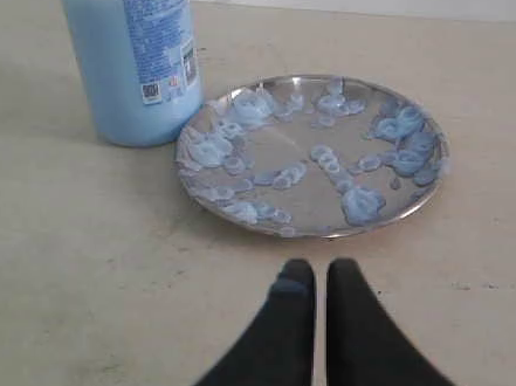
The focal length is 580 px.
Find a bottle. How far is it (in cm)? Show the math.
Location: (129, 19)
Endpoints: (67, 22), (190, 3)
Apparent span = sqrt((190 - 67)**2 + (22 - 3)**2) = 124 px
Actual span ~ 8.4 cm
Depth = focal length * actual span / apparent span = 580 * 8.4 / 124 = 39.3 cm
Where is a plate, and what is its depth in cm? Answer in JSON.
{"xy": [312, 156], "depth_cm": 44.4}
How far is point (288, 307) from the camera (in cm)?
9.4
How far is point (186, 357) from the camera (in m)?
0.298
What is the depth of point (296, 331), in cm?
8.6
